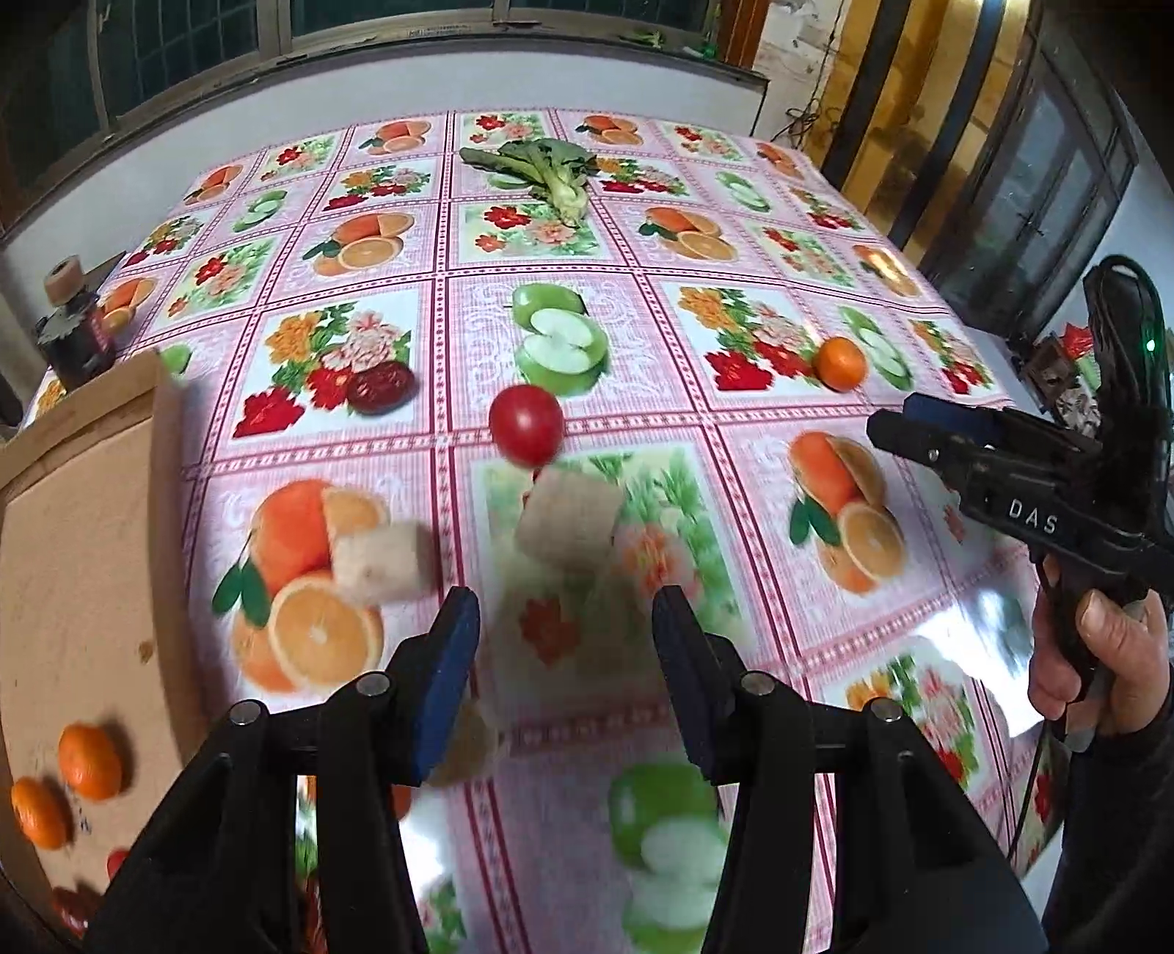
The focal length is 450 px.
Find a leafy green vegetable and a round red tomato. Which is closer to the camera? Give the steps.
Leafy green vegetable: pixel (547, 173), depth ≈ 29.4 cm
Round red tomato: pixel (527, 424), depth ≈ 16.9 cm
Depths: 16.9 < 29.4
Closer to the camera: round red tomato
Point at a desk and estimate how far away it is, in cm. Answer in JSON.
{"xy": [734, 470], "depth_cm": 19.5}
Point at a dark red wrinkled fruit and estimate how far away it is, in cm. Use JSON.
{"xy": [380, 387], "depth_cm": 17.9}
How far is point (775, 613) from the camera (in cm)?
16.2
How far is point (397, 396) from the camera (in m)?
0.186
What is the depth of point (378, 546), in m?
0.134
